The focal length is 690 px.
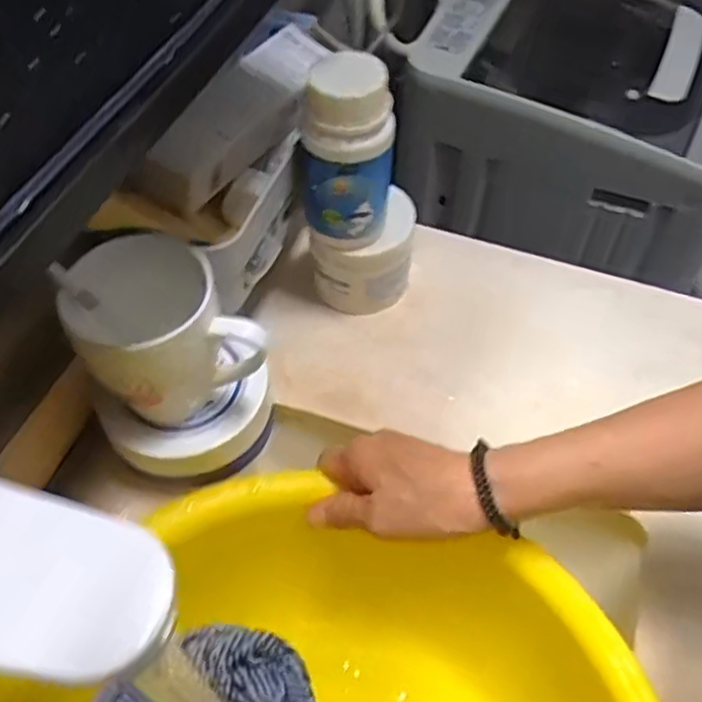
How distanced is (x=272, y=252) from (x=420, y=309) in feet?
0.512

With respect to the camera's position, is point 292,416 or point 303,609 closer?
point 303,609

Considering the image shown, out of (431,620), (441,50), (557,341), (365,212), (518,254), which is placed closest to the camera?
(431,620)

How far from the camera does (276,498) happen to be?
0.417 m

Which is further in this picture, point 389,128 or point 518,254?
point 518,254

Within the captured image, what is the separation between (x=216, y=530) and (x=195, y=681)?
0.091 m

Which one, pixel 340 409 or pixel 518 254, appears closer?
pixel 340 409

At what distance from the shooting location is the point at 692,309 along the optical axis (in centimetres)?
57.4

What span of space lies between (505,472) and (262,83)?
1.086 ft

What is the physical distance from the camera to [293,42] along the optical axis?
1.765ft

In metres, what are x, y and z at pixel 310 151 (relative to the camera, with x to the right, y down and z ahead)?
(-0.027, -0.132, 0.457)

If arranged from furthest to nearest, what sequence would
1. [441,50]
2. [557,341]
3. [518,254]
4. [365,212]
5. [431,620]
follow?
[441,50], [518,254], [557,341], [365,212], [431,620]

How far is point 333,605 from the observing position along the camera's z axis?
0.449 meters

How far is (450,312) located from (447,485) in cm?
22.5

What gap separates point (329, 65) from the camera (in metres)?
0.430

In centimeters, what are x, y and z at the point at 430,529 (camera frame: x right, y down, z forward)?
(4.3, 9.5, 36.8)

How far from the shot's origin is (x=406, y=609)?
17.53 inches

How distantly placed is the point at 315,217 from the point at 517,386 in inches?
7.95

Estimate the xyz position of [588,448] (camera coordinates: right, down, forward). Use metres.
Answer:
(0.122, 0.050, 0.355)

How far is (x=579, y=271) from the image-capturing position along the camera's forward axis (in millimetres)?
600

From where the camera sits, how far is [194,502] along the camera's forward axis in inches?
16.35

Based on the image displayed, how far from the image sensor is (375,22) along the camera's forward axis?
838mm

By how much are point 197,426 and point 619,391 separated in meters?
0.322
